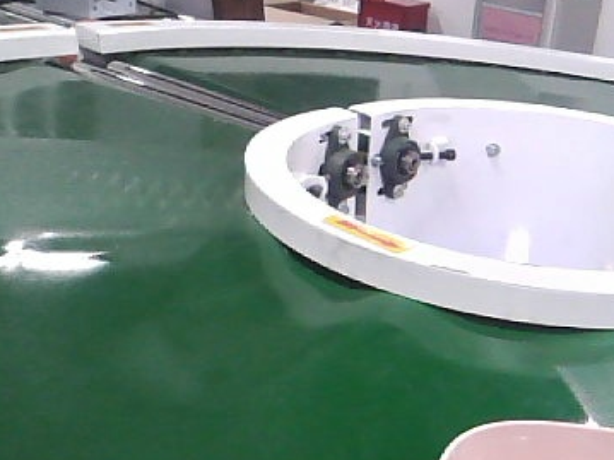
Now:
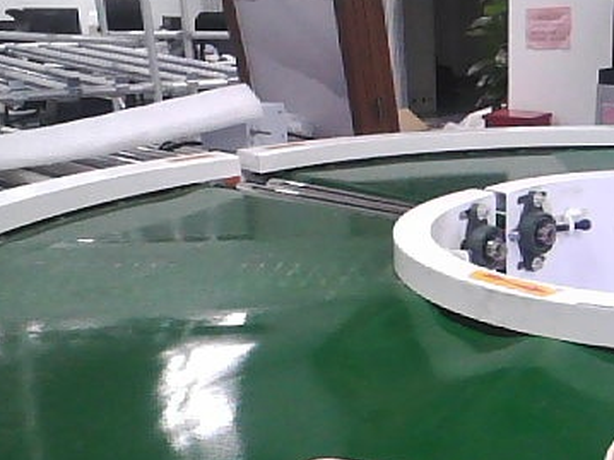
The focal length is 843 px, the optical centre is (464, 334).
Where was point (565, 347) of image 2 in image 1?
[414, 307]
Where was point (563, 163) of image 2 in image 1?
[434, 78]
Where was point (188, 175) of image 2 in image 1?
[17, 49]
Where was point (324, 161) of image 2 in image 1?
[175, 46]
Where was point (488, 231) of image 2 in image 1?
[349, 157]
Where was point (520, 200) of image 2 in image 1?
[385, 124]
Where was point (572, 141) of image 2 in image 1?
[445, 53]
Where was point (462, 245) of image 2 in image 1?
[320, 169]
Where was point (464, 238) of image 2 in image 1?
[323, 162]
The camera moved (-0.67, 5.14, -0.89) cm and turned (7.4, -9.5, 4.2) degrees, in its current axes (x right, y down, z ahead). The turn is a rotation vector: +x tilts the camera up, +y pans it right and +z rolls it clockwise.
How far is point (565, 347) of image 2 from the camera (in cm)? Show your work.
Same point in image 1: (414, 307)
Lens distortion: small
Without the rotation = (414, 307) rotated by (-7.4, 9.5, -4.2) degrees = (557, 415)
Shift in y = 415 - 347 = 68 px
Pixels from centre = 415 - 334 = 81 px
Depth = (focal length * move down - pixels from centre * move ahead) / shift = (843 * 5.14 - 81 * (-0.89)) / 68 = (4333.02 - (-72.09)) / 68 = 4405.11 / 68 = 64.8 cm
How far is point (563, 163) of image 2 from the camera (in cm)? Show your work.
Same point in image 1: (434, 78)
Lens distortion: small
Without the rotation = (434, 78) rotated by (-7.4, 9.5, -4.2) degrees = (559, 190)
Shift in y = 190 - 163 = 27 px
Pixels from centre = 190 - 334 = -144 px
Depth = (focal length * move down - pixels from centre * move ahead) / shift = (843 * 5.14 - (-144) * (-0.89)) / 27 = (4333.02 - 128.16) / 27 = 4204.86 / 27 = 155.7 cm
